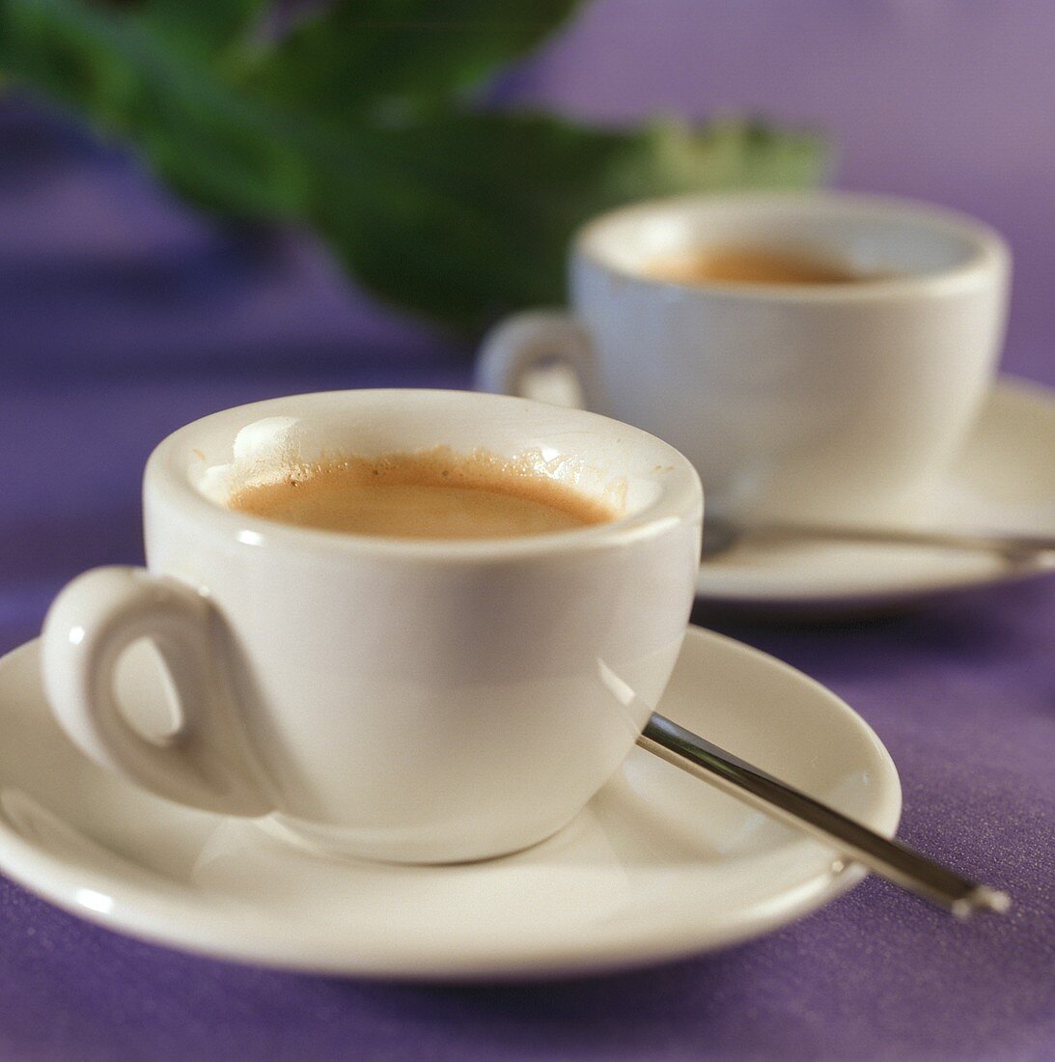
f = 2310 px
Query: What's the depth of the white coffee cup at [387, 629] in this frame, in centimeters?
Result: 24.8 cm
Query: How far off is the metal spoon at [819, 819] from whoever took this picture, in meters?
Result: 0.256 m
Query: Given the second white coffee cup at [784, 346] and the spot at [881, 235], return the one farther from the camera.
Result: the spot at [881, 235]
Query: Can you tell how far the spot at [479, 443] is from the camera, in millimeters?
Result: 293 mm
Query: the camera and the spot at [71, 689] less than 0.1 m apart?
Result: no
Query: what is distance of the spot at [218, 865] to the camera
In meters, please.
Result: 0.262 m
